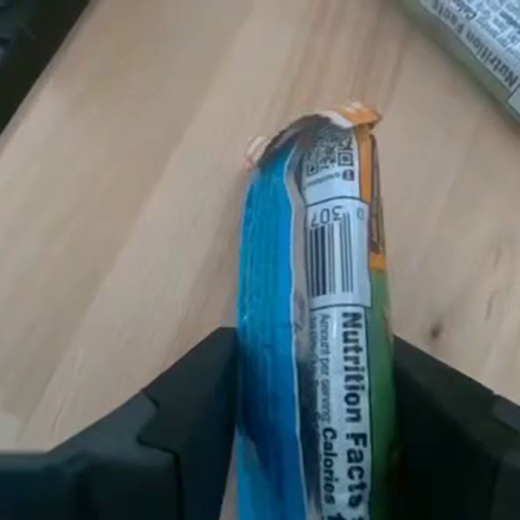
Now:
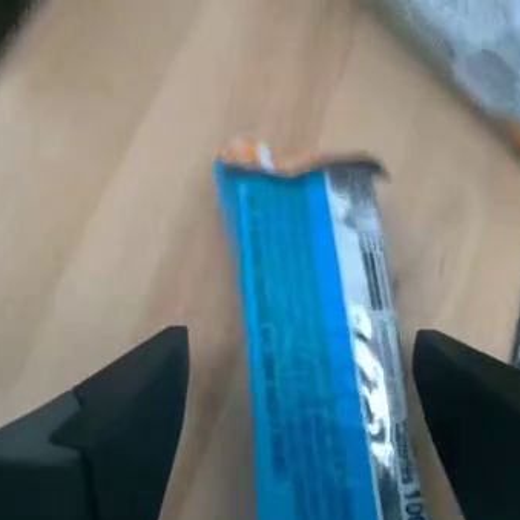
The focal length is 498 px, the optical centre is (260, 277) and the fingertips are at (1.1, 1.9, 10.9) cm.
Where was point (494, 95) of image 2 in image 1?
out of view
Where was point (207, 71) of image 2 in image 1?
[251, 84]
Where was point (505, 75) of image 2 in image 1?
out of view
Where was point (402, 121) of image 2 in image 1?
[453, 154]
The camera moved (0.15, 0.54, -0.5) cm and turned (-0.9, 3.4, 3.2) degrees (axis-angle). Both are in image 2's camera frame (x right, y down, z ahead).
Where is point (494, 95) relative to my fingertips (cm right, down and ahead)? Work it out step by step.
In image 1: out of view, so can't triangulate
Depth ~ 11.9 cm
Right of the camera = (x - centre x) * depth / focal length = (494 - 260) * 11.9 / 498 = 5.6 cm
Down from the camera = (y - centre y) * depth / focal length = (95 - 277) * 11.9 / 498 = -4.3 cm
From the fingertips = (right, down, depth) - fingertips = (5.6, -4.3, 11.9) - (1.1, 1.9, 10.9) = (4.5, -6.2, 1.0) cm
Between the fingers? no
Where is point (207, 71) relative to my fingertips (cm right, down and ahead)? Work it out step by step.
In image 1: (251, 84)
Lens distortion: small, but the point shifts too little to triangulate reliably
Depth ~ 13.0 cm
Right of the camera = (x - centre x) * depth / focal length = (207 - 260) * 13.0 / 498 = -1.4 cm
Down from the camera = (y - centre y) * depth / focal length = (71 - 277) * 13.0 / 498 = -5.4 cm
From the fingertips = (right, down, depth) - fingertips = (-1.4, -5.4, 13.0) - (1.1, 1.9, 10.9) = (-2.5, -7.3, 2.1) cm
Between the fingers? no
